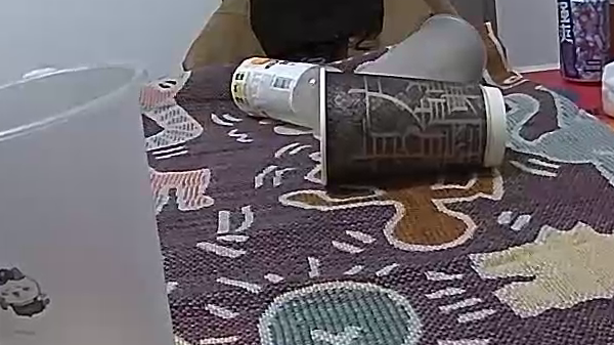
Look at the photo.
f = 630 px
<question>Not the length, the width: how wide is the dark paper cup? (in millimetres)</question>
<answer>Around 72 millimetres</answer>
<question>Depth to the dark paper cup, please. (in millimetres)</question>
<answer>Around 432 millimetres</answer>
